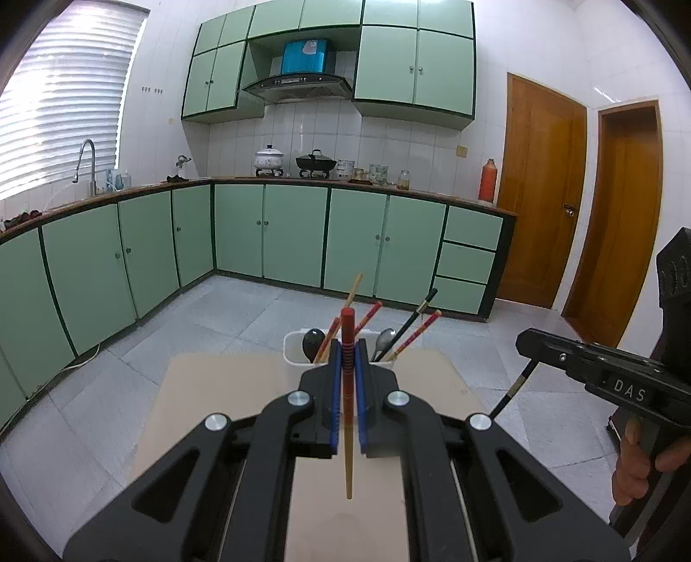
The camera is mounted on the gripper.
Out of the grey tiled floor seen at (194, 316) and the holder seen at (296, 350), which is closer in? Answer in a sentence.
Looking at the grey tiled floor seen at (194, 316) and the holder seen at (296, 350), the camera sits closer to the holder.
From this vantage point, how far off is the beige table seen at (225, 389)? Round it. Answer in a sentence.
From where the picture was taken, the beige table seen at (225, 389) is about 0.4m away.
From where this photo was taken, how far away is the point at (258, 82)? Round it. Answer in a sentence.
The depth at the point at (258, 82) is 1.4m.
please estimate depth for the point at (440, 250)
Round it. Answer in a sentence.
Along the camera's viewing axis, the point at (440, 250) is 1.6m out.
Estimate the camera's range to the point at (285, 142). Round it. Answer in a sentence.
Looking through the camera, the point at (285, 142) is about 2.1m away.
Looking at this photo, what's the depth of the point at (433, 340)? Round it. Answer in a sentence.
The depth at the point at (433, 340) is 1.5m.
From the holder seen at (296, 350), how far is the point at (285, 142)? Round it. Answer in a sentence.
A straight line from the holder seen at (296, 350) to the point at (285, 142) would be 2.2m long.
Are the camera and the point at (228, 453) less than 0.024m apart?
no
